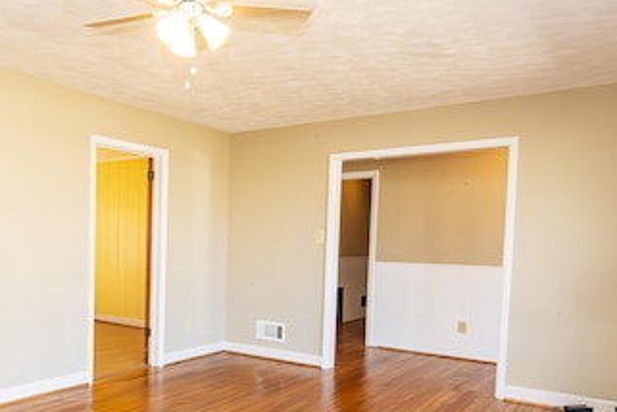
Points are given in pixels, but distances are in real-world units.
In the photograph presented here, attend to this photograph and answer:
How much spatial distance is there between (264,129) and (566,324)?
323cm

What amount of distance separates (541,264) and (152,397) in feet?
10.3

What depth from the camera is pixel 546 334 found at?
4662 mm

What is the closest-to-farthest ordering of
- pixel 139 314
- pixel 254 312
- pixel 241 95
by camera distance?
pixel 241 95 → pixel 254 312 → pixel 139 314

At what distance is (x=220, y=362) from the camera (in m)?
5.56

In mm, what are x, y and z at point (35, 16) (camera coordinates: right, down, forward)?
(-1456, -1005, 2972)

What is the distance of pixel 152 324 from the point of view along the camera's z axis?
17.3 feet

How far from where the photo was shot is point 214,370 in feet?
17.1

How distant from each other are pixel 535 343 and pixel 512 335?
0.54 ft

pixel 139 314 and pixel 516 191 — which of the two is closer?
pixel 516 191

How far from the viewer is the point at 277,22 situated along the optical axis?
3.17 metres

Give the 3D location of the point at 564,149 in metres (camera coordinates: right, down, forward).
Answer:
(1.82, -0.38, 4.72)

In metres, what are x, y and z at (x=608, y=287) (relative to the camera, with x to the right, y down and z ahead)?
(2.08, 0.62, 4.50)

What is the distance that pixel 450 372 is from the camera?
567 centimetres

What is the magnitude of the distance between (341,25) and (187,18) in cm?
99

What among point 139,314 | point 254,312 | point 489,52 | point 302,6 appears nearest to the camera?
point 302,6

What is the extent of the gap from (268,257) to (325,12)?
3.27m

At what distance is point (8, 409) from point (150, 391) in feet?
3.65

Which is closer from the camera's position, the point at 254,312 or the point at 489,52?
the point at 489,52

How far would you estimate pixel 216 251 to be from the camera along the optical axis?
19.7 ft

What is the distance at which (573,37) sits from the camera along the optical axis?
362 cm

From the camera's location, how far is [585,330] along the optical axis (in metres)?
4.54

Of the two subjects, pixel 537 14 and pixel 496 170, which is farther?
pixel 496 170
